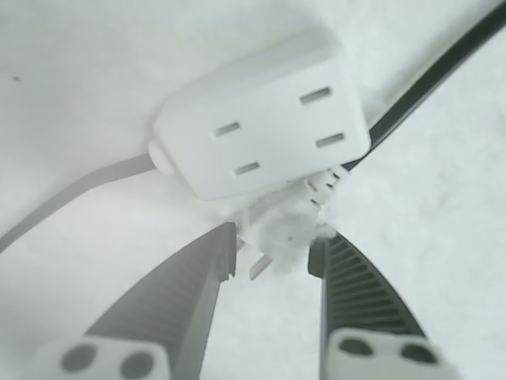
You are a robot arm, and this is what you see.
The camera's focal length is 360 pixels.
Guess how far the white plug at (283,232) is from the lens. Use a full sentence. The estimated depth of the white plug at (283,232) from the camera is 4.6 inches.
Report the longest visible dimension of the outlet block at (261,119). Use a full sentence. In the real world, the longest dimension of the outlet block at (261,119) is about 2.2 inches.
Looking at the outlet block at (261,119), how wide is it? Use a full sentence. The estimated width of the outlet block at (261,119) is 1.4 inches.
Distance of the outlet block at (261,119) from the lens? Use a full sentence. The outlet block at (261,119) has a depth from the camera of 3.3 inches.
